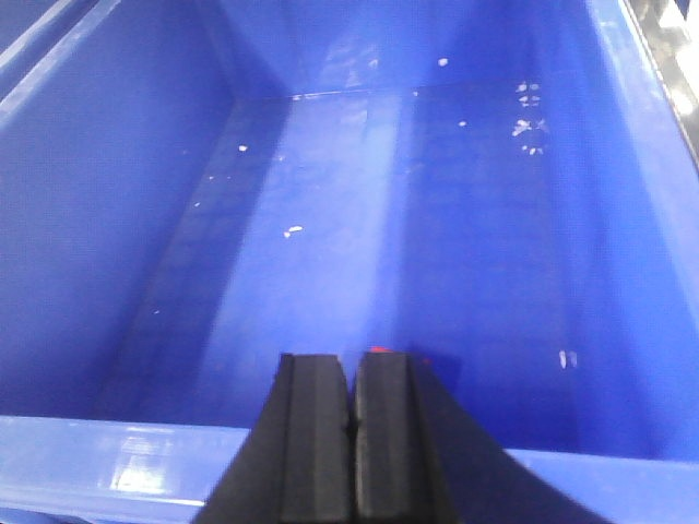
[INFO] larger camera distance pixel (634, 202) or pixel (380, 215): pixel (380, 215)
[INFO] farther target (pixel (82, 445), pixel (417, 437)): pixel (82, 445)
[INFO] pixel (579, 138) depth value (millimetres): 323
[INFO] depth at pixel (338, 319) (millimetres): 385
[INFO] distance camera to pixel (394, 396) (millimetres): 98
